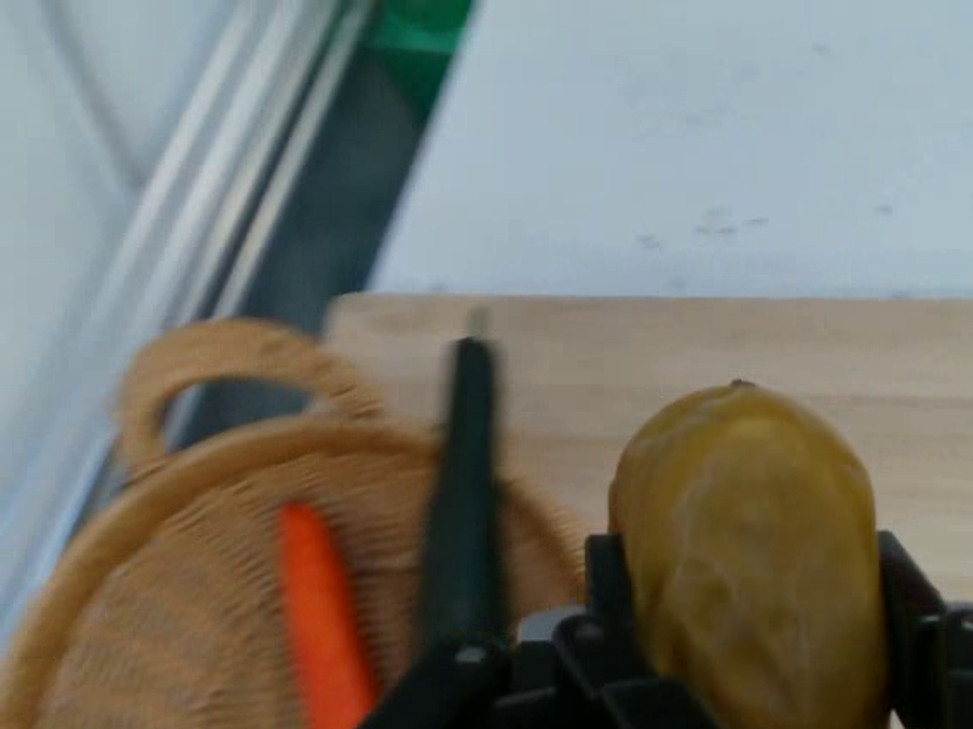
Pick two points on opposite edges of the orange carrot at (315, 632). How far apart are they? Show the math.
Physical size ≈ 2.7 cm
Edge pixels: (289, 637), (358, 624)
Apparent size = √((358 − 289)² + (637 − 624)²) = 70 px
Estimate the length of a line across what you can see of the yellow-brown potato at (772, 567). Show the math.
Physical size ≈ 3.8 cm
Edge pixels: (632, 579), (880, 558)
Apparent size = √((880 − 632)² + (579 − 558)²) = 249 px
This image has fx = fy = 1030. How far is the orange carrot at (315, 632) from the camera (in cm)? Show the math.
Distance from the camera = focal length × physical size ÷ apparent size = 1030 × 2.7 ÷ 70 = 39.7 cm
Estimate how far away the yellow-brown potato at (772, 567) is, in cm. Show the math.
Distance from the camera = focal length × physical size ÷ apparent size = 1030 × 3.8 ÷ 249 = 15.7 cm
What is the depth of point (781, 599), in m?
0.152
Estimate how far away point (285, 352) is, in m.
0.393
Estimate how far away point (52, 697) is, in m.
0.417
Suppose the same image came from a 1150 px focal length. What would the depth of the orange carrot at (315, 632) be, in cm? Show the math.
Distance from the camera = focal length × physical size ÷ apparent size = 1150 × 2.7 ÷ 70 = 44.4 cm
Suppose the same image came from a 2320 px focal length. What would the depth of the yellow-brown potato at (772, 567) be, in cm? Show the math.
Distance from the camera = focal length × physical size ÷ apparent size = 2320 × 3.8 ÷ 249 = 35.4 cm
